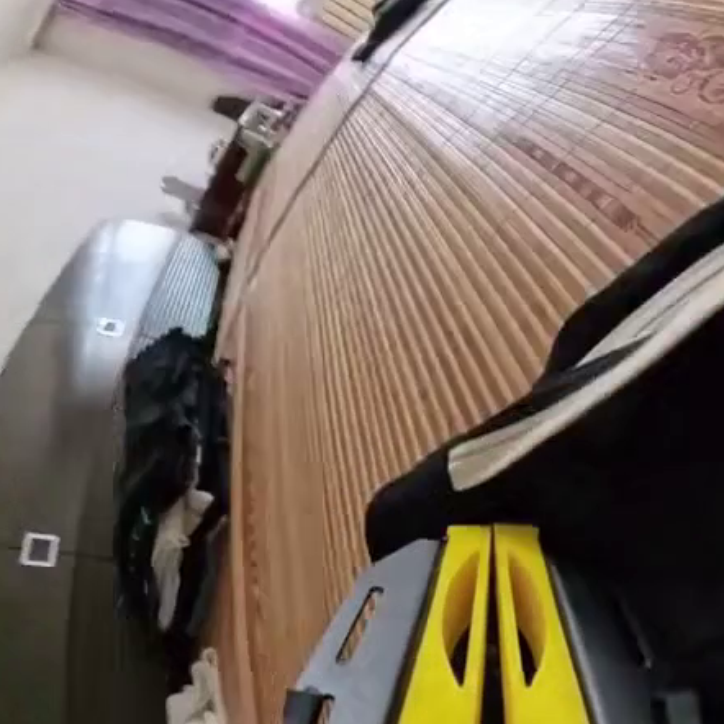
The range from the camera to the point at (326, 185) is 106.6 cm.
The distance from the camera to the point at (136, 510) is 87.0 cm.
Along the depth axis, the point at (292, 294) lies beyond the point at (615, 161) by 63.3 cm.
